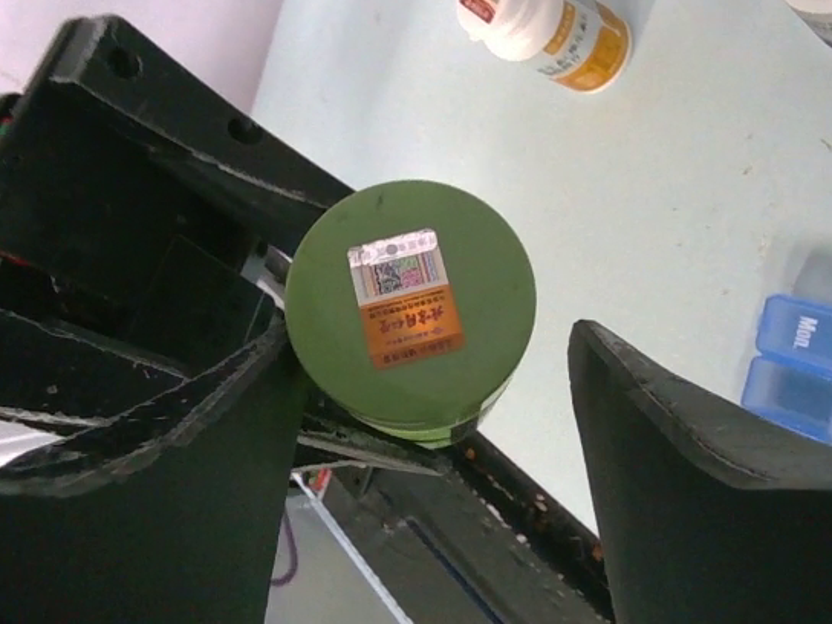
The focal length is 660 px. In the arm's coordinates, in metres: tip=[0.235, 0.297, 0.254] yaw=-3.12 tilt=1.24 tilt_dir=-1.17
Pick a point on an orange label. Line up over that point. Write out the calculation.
Orange label: at (409, 321)
Spot straight below the gripper: (783, 359)
Gap right in the image ≈ 0.014 m (as if seen from straight overhead; perspective puts the point's pixel left of the landing spot)
Gap up in the image ≈ 0.001 m
Image right, in the arm's axes = (cos(yaw), sin(yaw)) = (cos(-3.12), sin(-3.12)) = (-1.000, -0.022)
Image up, in the arm's axes = (-sin(yaw), cos(yaw)) = (0.022, -1.000)
Move = gap right · image right + gap up · image up = 0.014 · (-1.000, -0.022) + 0.001 · (0.022, -1.000) = (-0.014, -0.001) m
Goal = tip + move = (0.235, 0.297) + (-0.014, -0.001) = (0.221, 0.296) m
Length of the move = √((-0.014)² + (-0.001)²) = 0.014 m
Lined up before moving (within 0.02 m)? 0.014 < 0.02, so yes
